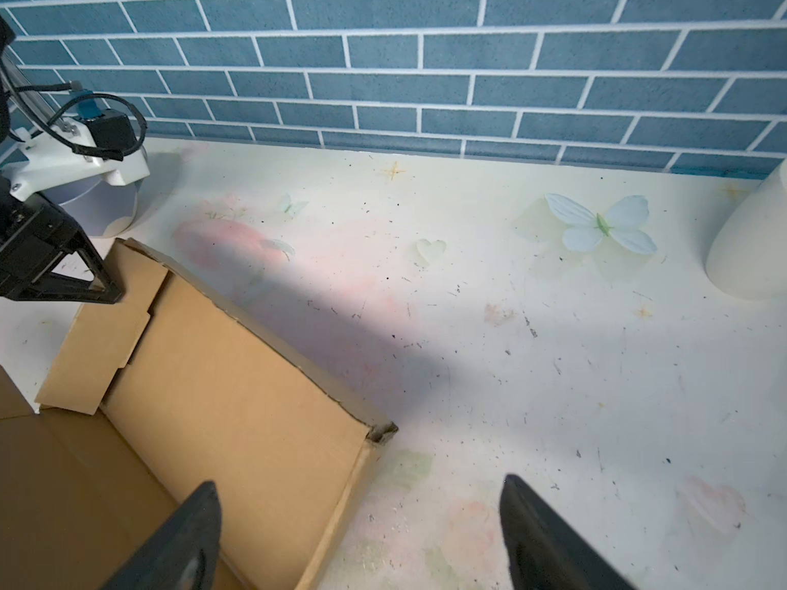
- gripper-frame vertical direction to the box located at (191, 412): down
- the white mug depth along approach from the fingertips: 22.1 centimetres
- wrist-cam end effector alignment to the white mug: 34.3 centimetres to the right, 0.0 centimetres up
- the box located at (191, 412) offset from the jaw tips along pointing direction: 16.1 centimetres
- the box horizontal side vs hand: left
